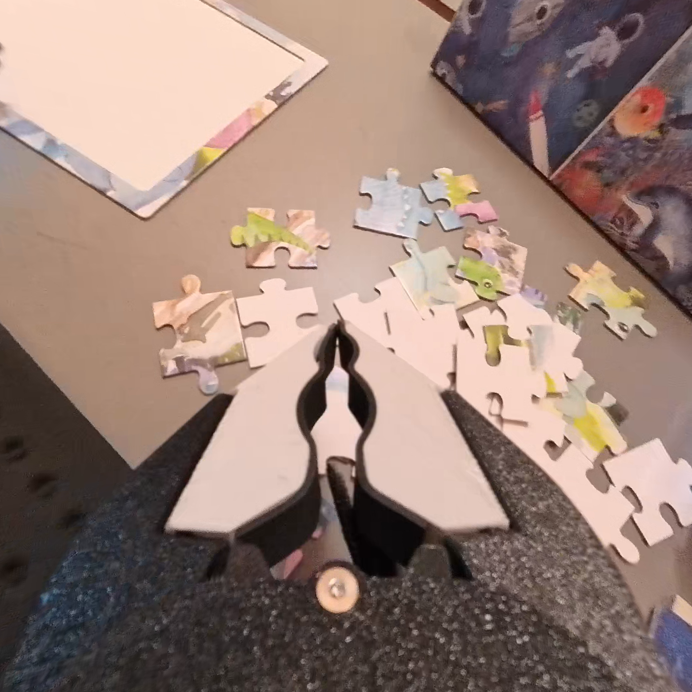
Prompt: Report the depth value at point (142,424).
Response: around 18.3 cm

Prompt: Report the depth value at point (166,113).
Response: around 26.7 cm

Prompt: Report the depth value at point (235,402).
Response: around 9.1 cm

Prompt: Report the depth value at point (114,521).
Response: around 6.3 cm

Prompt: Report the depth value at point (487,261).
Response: around 25.8 cm

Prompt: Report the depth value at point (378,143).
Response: around 28.8 cm

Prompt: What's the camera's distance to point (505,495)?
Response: around 6.8 cm

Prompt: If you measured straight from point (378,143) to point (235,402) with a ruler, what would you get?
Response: around 26.8 cm

